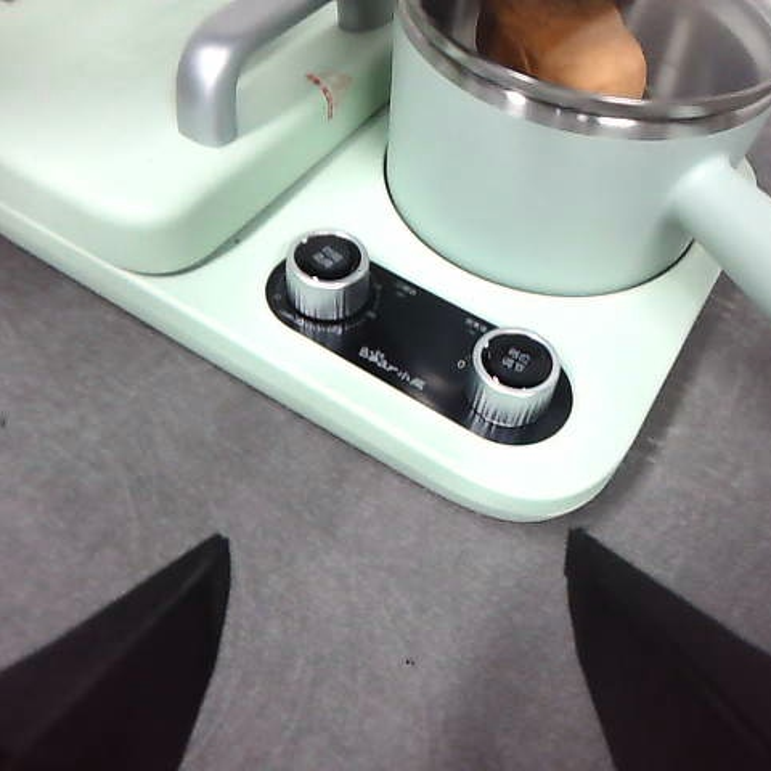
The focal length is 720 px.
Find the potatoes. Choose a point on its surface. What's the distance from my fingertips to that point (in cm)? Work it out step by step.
Where the fingertips would meet: at (402, 557), depth: about 12.3 cm
Potatoes: at (564, 44), depth: about 28.7 cm
Forward = object depth - fingertip depth = 28.7 - 12.3 = 16.4 cm
Right of the fingertips: about 6.5 cm
Down from the fingertips: about -16.3 cm
Total distance = sqrt(forward^2 + right^2 + down^2) = sqrt(16.4^2 + 6.5^2 + (-16.3)^2) = 24.0 cm
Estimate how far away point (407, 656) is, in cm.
27.3
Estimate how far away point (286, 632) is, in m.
0.275
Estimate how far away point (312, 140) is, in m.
0.328
